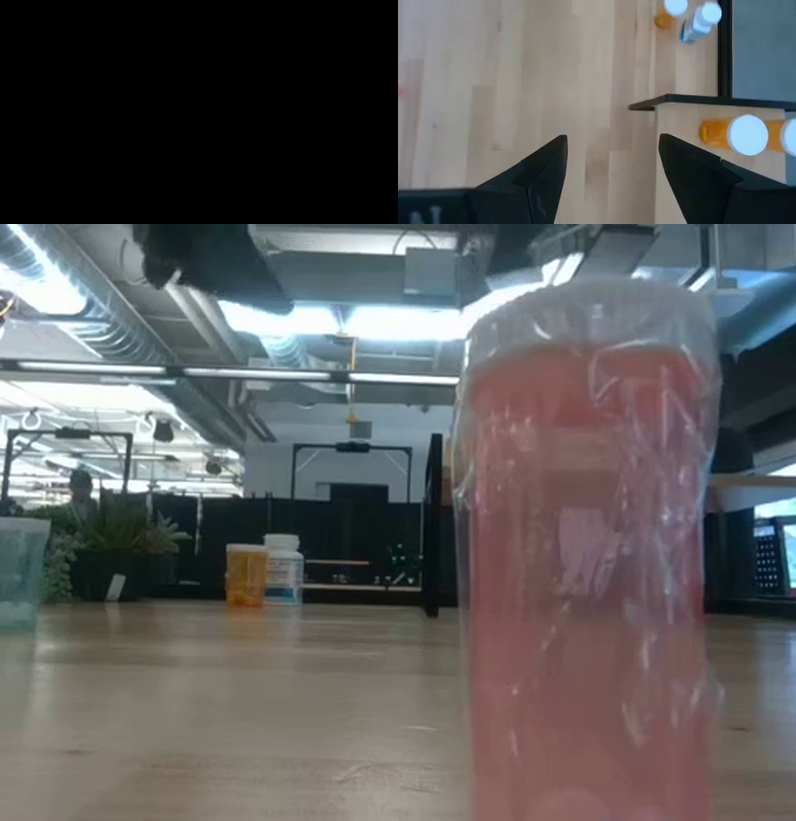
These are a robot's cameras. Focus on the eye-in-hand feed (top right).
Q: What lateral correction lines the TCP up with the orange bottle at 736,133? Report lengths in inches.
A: Right 5.6in.
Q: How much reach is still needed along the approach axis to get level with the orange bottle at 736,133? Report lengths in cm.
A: 9.9cm.
